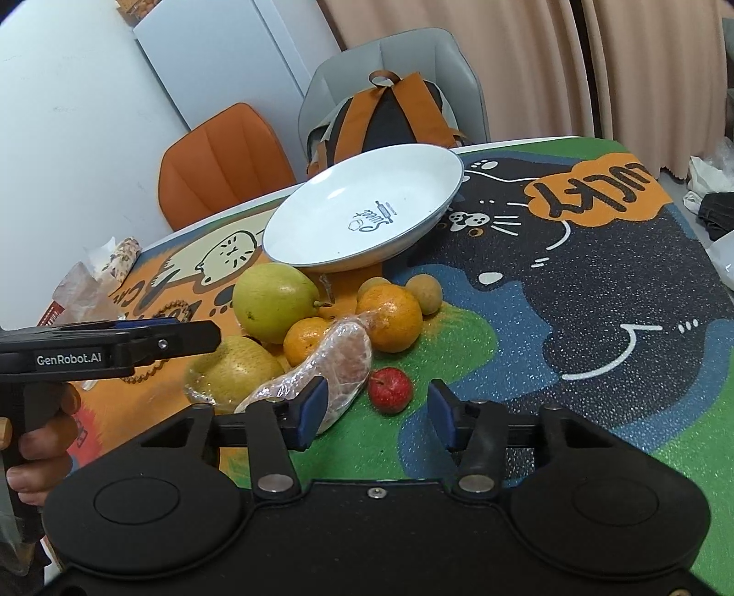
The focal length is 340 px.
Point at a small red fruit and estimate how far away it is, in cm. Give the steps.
Pixel: (390, 384)
Edges: (381, 368), (400, 413)
Apparent span = sqrt((400 - 381)**2 + (413 - 368)**2) = 49 px
Physical span ~ 2.8 cm
Distance from the camera = focal length * physical span / apparent span = 340 * 2.8 / 49 = 19.4 cm
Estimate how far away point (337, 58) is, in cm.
72.2
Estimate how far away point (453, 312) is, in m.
0.233
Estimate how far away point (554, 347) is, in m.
0.185
